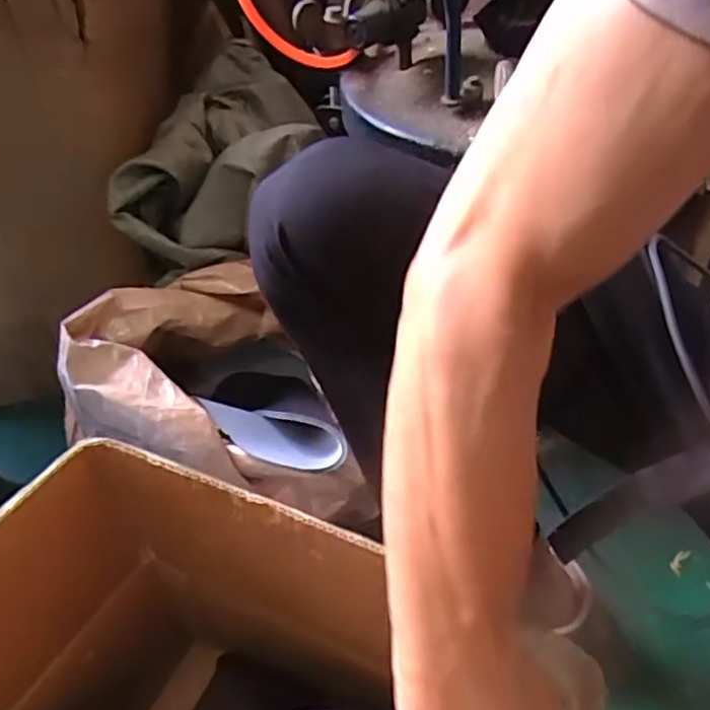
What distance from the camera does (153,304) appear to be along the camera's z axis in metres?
0.641

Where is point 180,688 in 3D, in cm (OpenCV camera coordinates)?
(-16.4, 31.3, 62.3)

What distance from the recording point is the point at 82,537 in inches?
18.12

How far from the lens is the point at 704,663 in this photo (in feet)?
2.140

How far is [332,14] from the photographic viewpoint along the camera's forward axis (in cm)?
63.4

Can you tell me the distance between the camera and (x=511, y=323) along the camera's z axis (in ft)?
0.807

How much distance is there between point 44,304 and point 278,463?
0.440m

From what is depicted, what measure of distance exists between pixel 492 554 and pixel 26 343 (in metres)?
0.761

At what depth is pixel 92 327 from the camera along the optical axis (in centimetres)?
60.1

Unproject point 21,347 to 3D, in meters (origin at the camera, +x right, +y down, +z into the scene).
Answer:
(-0.434, -0.010, 0.856)

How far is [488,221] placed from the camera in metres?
0.243

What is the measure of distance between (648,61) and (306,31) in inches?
20.09

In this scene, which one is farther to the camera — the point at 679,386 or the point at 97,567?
the point at 97,567

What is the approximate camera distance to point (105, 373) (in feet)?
1.923

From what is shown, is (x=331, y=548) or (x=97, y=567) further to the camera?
(x=97, y=567)

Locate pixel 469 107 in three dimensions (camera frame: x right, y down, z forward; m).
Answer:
(0.098, -0.213, 0.547)

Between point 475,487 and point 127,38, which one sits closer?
point 475,487

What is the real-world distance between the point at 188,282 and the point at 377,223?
0.377 metres

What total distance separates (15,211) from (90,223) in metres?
0.079

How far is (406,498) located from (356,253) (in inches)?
6.16

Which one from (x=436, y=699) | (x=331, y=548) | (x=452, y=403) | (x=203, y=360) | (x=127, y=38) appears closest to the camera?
(x=452, y=403)

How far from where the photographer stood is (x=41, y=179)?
0.711 meters

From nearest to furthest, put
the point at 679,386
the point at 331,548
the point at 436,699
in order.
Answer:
1. the point at 436,699
2. the point at 331,548
3. the point at 679,386
